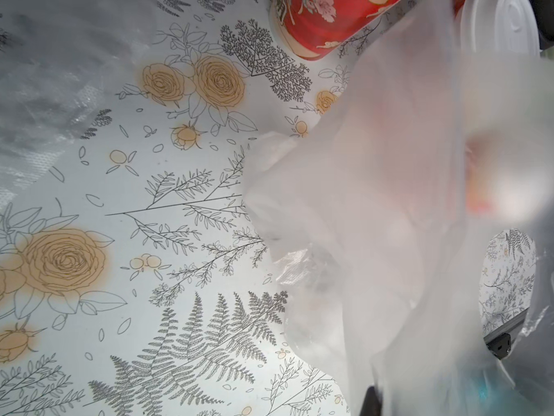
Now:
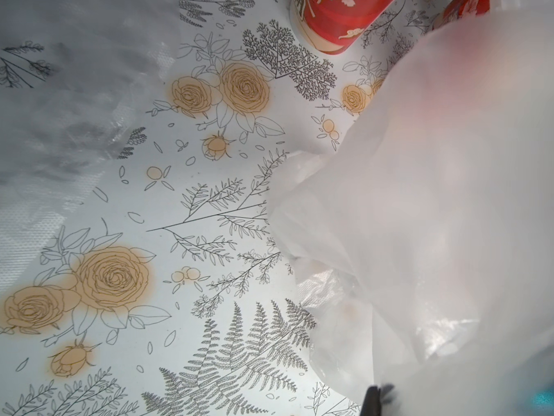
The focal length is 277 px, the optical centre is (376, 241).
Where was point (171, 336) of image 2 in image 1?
[126, 323]
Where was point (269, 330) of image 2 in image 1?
[230, 321]
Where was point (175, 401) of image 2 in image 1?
[125, 390]
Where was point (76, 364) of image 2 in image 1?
[16, 349]
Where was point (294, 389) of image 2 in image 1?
[251, 380]
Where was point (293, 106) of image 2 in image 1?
[268, 104]
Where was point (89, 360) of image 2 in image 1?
[30, 345]
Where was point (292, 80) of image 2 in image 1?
[267, 80]
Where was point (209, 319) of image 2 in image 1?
[168, 308]
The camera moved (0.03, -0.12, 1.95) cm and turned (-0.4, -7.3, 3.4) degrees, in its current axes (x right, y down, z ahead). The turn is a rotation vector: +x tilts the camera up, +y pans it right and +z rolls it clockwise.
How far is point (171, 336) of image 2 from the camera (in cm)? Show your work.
Match in image 1: (126, 323)
Lens distortion: small, but non-square pixels can throw off triangulation
Depth by eye ≈ 22.0 cm
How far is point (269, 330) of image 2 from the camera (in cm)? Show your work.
Match in image 1: (230, 321)
Lens distortion: small
With the camera's turn undone = (230, 321) rotated by (0.4, 7.3, -3.4) degrees = (277, 322)
Parallax in x = 277 - 269 = 8 px, too small to triangulate
Depth by eye ≈ 25.8 cm
